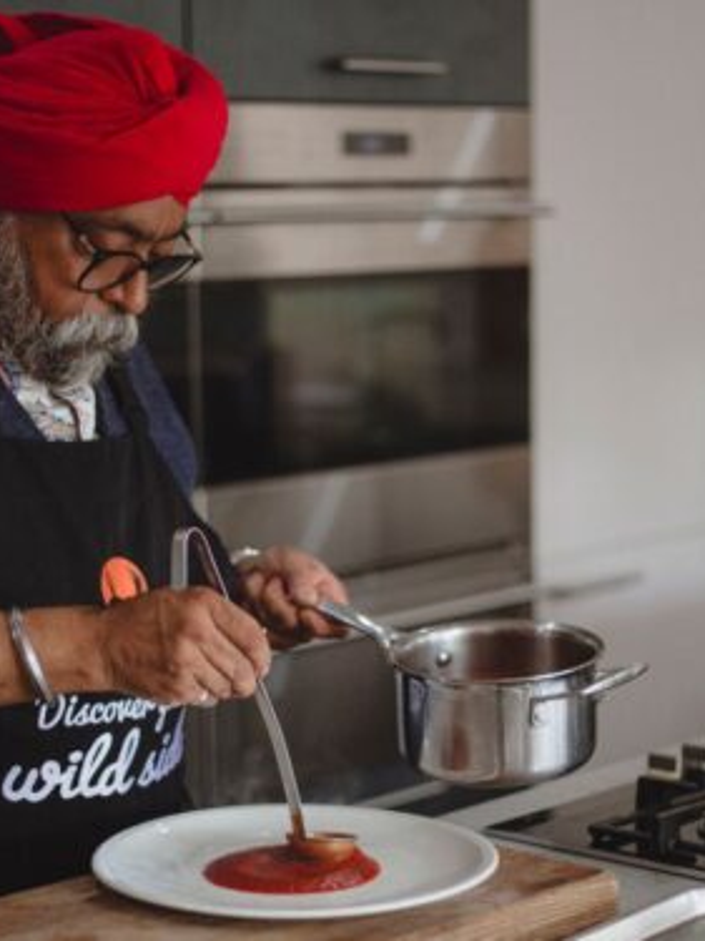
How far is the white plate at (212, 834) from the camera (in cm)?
141.3
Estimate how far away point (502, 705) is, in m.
1.422
